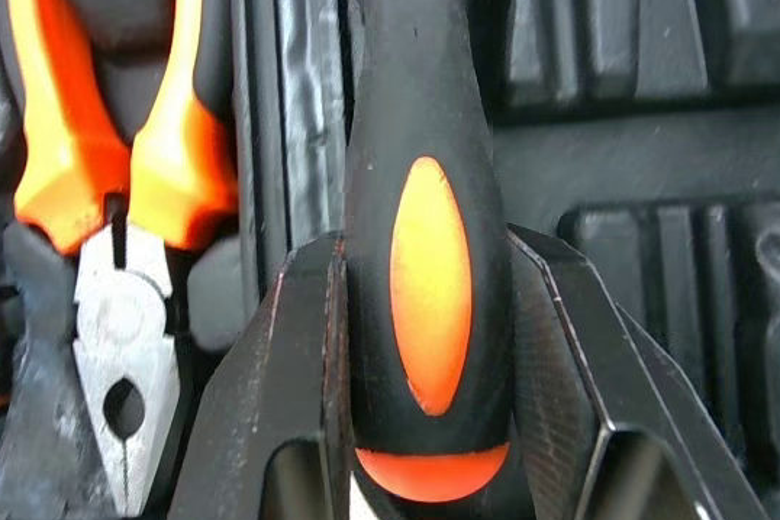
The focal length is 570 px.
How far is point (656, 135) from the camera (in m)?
0.11
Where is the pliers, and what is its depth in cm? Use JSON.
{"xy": [38, 86], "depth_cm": 11.9}
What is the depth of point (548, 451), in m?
0.07
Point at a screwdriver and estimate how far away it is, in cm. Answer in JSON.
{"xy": [428, 232], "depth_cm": 7.5}
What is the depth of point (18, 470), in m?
0.12
